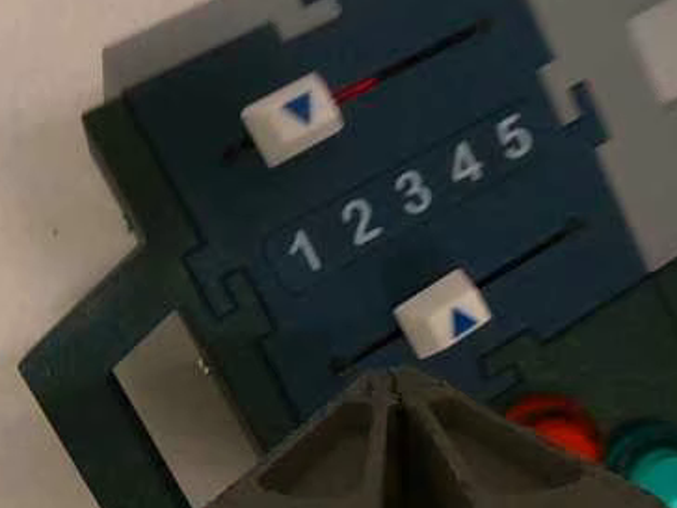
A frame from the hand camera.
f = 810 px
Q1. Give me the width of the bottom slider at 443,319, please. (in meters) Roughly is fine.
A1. The bottom slider at 443,319: about 0.02 m.

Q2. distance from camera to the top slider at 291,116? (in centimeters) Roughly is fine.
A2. Somewhere near 17 cm.

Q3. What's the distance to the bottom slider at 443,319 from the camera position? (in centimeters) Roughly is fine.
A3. Roughly 18 cm from the viewpoint.

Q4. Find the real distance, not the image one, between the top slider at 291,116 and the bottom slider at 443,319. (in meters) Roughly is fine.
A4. About 0.06 m apart.

